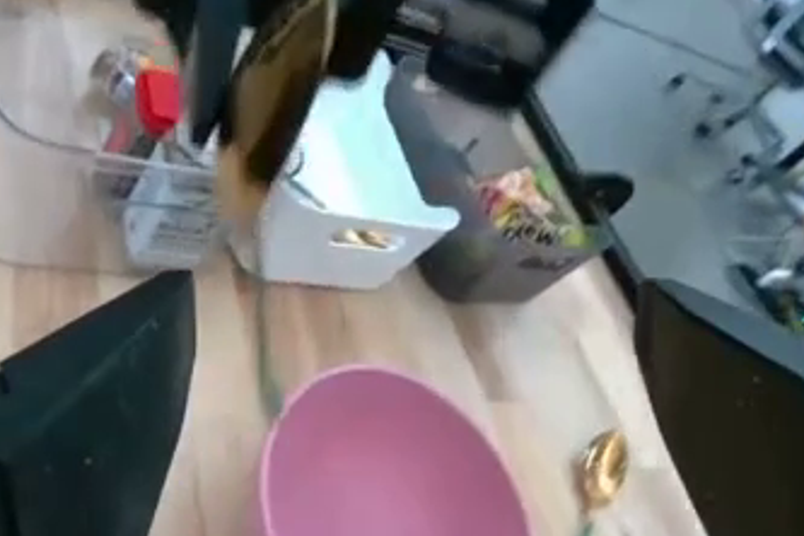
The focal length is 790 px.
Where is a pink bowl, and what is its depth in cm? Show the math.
Pixel: (392, 513)
Opposite edges: (261, 486), (513, 486)
Span in pixels = 513 − 261 = 252 px
True span ≈ 13.1 cm
Distance = focal length × true span ÷ span in pixels = 790 × 13.1 ÷ 252 = 41.1 cm
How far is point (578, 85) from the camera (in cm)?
332.0
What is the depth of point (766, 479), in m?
0.079
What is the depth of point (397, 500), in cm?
42.6
